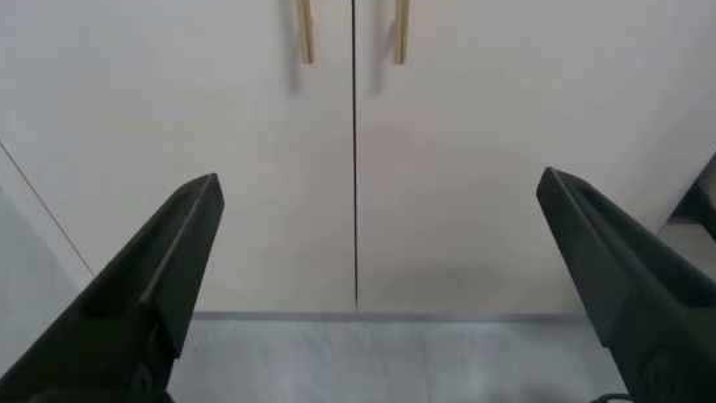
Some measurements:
pixel 7,212 z-depth	50.8 cm
which nearer pixel 615,40 or pixel 465,397	pixel 615,40
viewer distance to pixel 181,390	68.7 cm
distance camera to pixel 1,75	38.6 cm
pixel 334,82 distance from viewpoint	39.4 cm
camera range to pixel 583,344	75.6 cm
